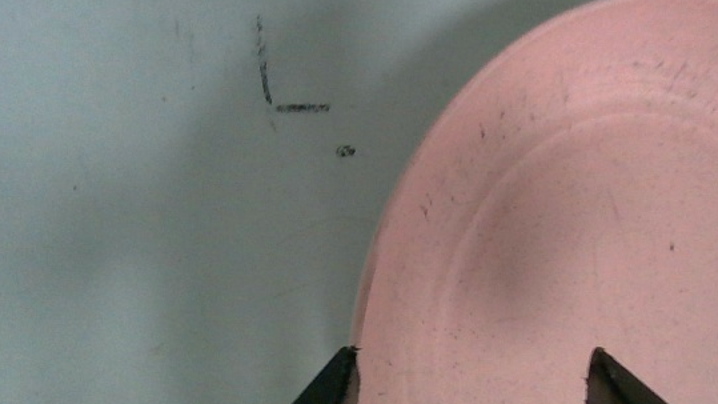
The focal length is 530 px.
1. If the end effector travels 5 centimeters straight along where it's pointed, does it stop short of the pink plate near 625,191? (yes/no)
Yes.
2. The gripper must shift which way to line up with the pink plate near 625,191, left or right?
right
